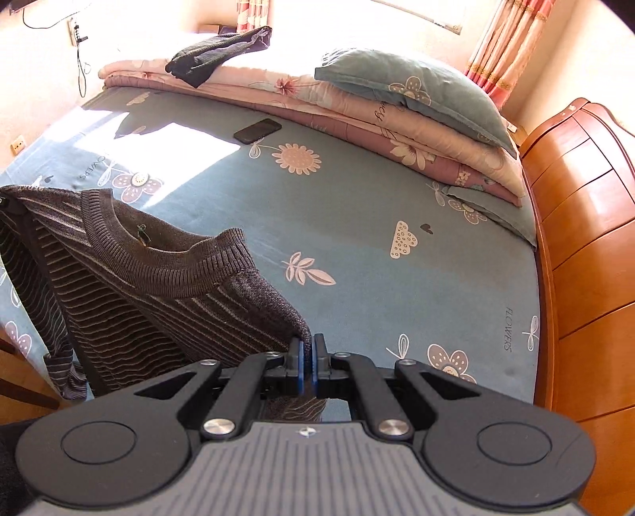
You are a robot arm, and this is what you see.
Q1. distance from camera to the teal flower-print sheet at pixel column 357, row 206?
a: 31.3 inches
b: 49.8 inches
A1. a: 31.3 inches

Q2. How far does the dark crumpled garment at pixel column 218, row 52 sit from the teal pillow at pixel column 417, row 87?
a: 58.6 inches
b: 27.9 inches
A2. b: 27.9 inches

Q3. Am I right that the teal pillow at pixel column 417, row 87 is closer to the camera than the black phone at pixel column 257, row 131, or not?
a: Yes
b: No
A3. a: Yes

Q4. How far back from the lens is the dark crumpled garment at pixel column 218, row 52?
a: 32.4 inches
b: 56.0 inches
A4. a: 32.4 inches

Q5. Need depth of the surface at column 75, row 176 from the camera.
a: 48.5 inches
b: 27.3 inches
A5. b: 27.3 inches

